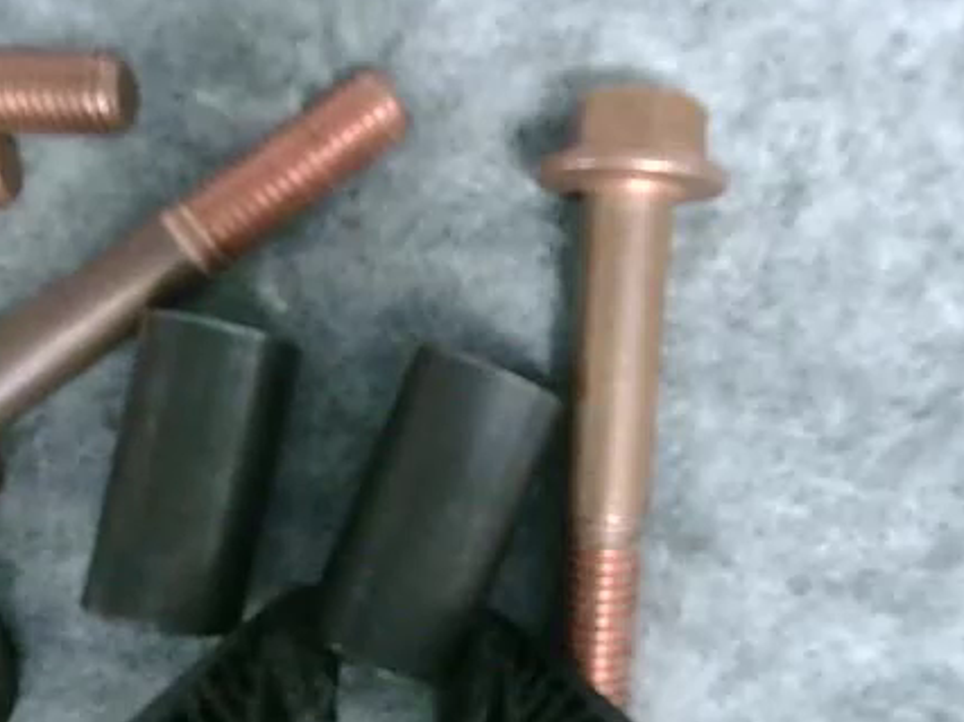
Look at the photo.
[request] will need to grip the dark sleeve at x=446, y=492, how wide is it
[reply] 0.016 m
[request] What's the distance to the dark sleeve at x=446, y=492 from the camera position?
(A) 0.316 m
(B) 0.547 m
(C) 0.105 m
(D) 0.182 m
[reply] C
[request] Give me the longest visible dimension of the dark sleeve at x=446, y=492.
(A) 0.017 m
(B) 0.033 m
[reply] B
